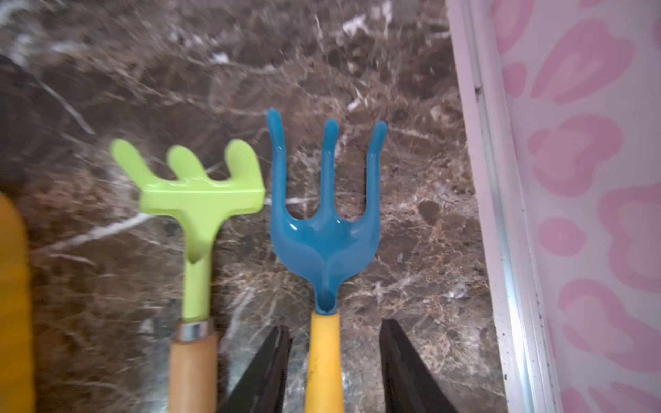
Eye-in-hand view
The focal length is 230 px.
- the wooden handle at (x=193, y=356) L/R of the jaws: left
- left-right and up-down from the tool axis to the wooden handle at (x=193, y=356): left by 7.6 cm, then down by 3.2 cm
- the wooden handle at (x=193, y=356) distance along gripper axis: 1.4 cm
